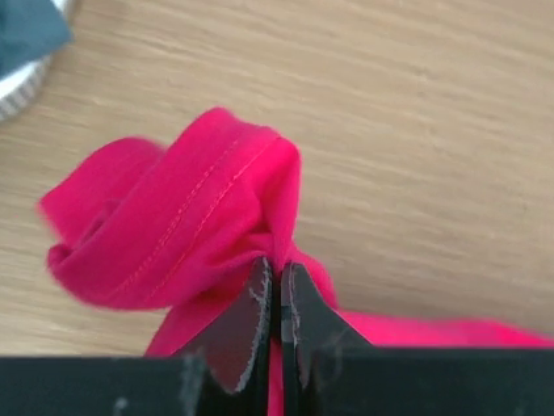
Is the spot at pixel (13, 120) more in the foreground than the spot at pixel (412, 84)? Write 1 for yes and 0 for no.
1
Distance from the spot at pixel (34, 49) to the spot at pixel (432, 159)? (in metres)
around 0.369 m
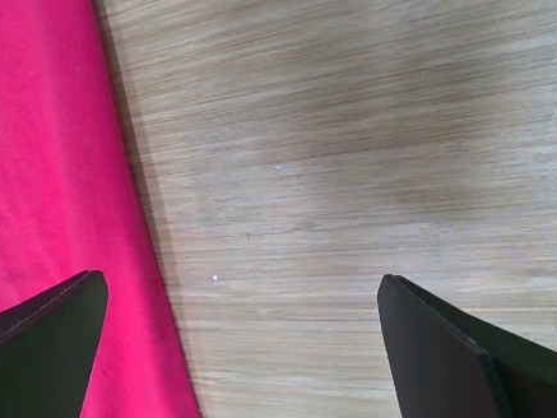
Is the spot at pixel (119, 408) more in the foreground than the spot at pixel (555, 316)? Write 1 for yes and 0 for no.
0
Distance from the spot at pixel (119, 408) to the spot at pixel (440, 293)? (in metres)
around 0.182 m
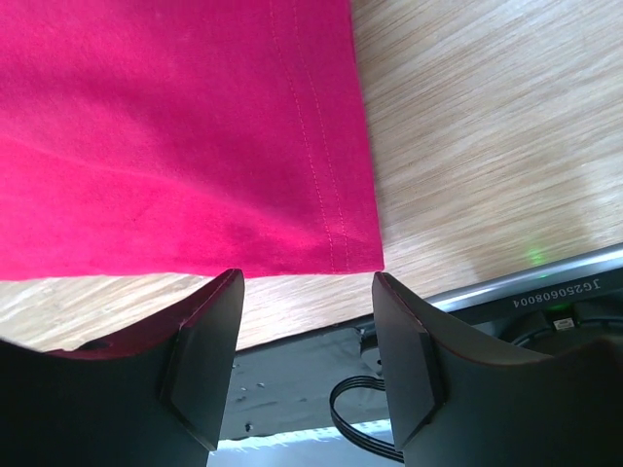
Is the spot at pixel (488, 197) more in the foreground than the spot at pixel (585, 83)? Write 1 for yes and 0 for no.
0
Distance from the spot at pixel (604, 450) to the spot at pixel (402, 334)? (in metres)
around 0.064 m
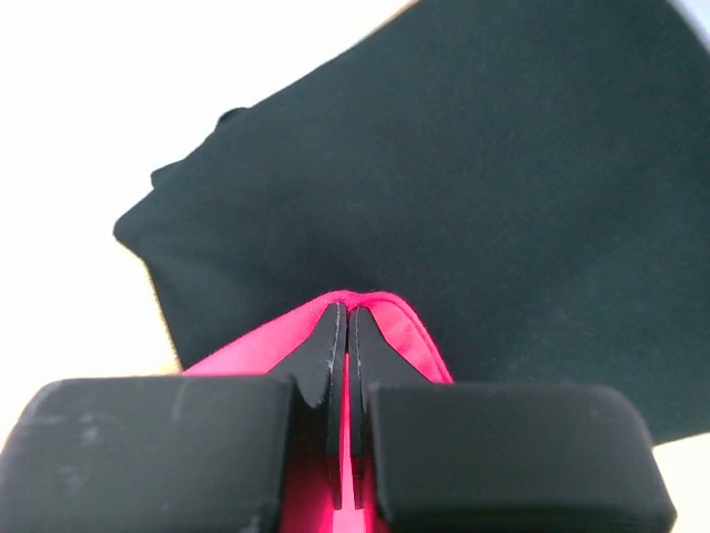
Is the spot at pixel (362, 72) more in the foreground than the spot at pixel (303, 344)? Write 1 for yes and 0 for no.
0
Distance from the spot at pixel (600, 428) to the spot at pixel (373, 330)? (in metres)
around 0.087 m
